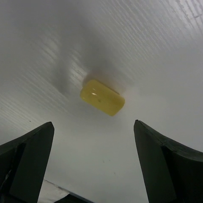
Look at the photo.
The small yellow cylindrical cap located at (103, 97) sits 0.026 metres from the gripper's fingertips.
